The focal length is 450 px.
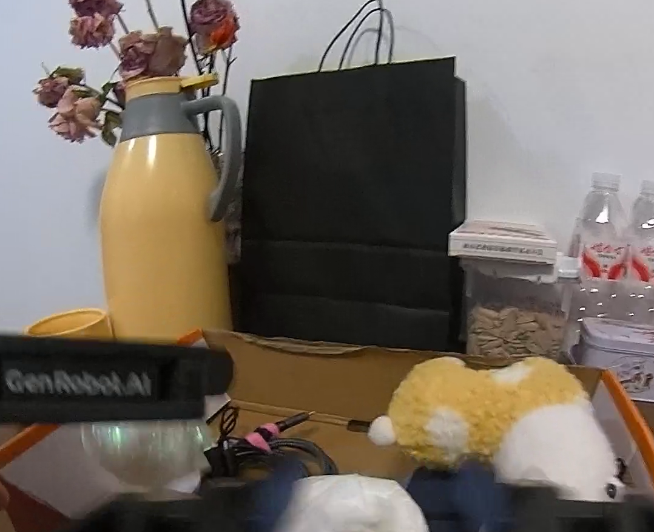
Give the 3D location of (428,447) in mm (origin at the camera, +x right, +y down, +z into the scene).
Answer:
(47, 84, 195)

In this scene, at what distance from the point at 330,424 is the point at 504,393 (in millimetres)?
185

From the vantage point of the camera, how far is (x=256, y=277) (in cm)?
53.9

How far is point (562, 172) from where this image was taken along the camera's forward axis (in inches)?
19.00

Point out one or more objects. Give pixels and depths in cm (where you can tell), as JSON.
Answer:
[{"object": "coiled black cable", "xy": [308, 448]}, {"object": "box", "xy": [320, 365], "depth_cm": 34.2}, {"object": "crumpled white wad", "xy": [350, 524], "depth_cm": 16.6}]

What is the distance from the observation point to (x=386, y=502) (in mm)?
179

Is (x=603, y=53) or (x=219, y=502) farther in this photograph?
(x=603, y=53)

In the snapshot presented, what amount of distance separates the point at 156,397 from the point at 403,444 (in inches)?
5.47

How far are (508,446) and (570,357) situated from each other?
0.303 meters

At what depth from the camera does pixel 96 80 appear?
2.480 feet

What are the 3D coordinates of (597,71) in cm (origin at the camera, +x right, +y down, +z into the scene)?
(31.2, -25.5, 44.2)

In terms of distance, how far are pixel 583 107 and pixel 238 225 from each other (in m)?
0.443

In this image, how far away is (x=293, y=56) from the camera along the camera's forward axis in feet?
1.949

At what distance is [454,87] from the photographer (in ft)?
1.335

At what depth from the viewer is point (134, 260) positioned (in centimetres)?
41.4

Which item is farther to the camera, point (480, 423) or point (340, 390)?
point (340, 390)

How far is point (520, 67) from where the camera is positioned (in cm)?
48.1

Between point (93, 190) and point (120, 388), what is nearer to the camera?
point (120, 388)
